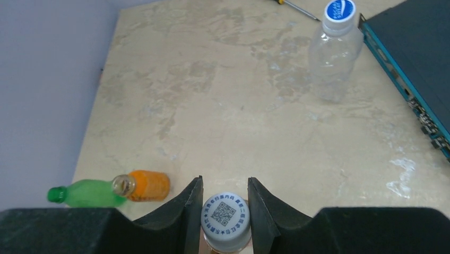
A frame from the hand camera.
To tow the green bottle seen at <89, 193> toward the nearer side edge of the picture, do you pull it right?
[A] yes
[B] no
B
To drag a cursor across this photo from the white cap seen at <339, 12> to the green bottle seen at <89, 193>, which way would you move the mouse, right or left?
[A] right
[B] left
B
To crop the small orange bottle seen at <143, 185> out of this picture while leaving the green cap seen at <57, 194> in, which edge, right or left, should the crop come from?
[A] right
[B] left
A
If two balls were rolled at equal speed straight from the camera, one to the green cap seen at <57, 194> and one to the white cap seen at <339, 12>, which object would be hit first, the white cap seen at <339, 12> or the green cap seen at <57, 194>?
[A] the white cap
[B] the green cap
A
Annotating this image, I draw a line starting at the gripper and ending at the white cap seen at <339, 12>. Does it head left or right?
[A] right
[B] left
A
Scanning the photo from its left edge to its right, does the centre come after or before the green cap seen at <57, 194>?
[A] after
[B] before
A
